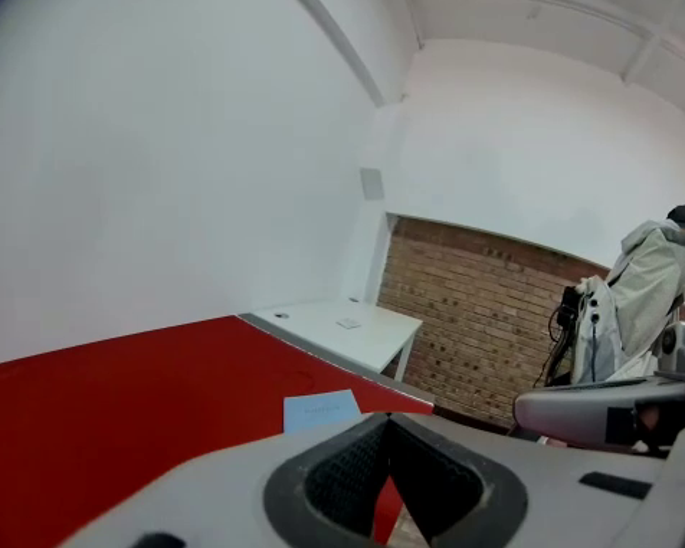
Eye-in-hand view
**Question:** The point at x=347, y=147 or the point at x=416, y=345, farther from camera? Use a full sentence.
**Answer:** Between the point at x=416, y=345 and the point at x=347, y=147, the one that lies farther from the camera is the point at x=416, y=345.

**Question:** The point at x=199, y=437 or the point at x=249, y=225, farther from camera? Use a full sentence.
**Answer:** Between the point at x=249, y=225 and the point at x=199, y=437, the one that lies farther from the camera is the point at x=249, y=225.

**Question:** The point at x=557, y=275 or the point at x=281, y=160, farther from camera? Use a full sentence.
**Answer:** Between the point at x=281, y=160 and the point at x=557, y=275, the one that lies farther from the camera is the point at x=557, y=275.

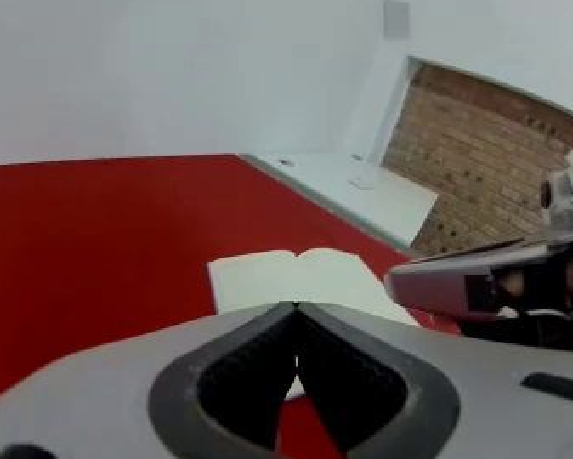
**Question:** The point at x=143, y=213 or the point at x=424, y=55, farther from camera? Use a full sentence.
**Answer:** Between the point at x=424, y=55 and the point at x=143, y=213, the one that lies farther from the camera is the point at x=424, y=55.

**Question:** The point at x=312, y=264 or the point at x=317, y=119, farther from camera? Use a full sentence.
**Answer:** Between the point at x=317, y=119 and the point at x=312, y=264, the one that lies farther from the camera is the point at x=317, y=119.

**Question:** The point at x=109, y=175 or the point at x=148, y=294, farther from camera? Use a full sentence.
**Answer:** Between the point at x=148, y=294 and the point at x=109, y=175, the one that lies farther from the camera is the point at x=109, y=175.

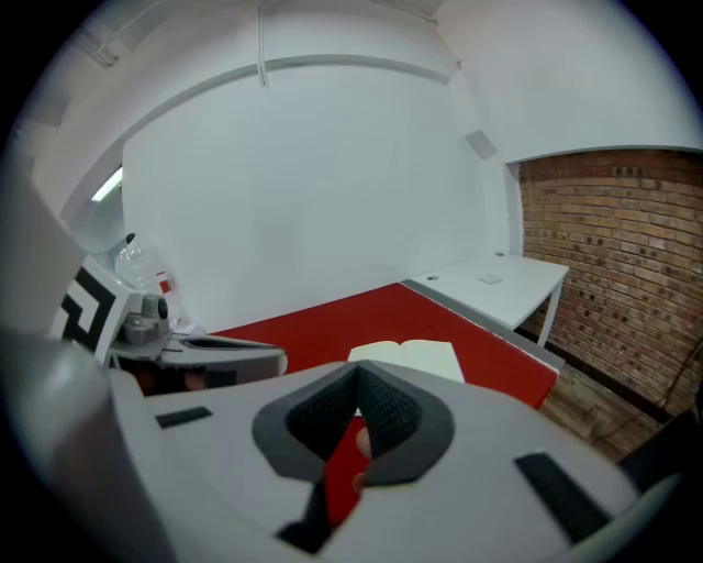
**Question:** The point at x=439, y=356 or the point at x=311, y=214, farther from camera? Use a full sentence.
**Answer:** Between the point at x=311, y=214 and the point at x=439, y=356, the one that lies farther from the camera is the point at x=311, y=214.

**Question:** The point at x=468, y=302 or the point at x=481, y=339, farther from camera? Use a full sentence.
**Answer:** Between the point at x=481, y=339 and the point at x=468, y=302, the one that lies farther from the camera is the point at x=468, y=302.

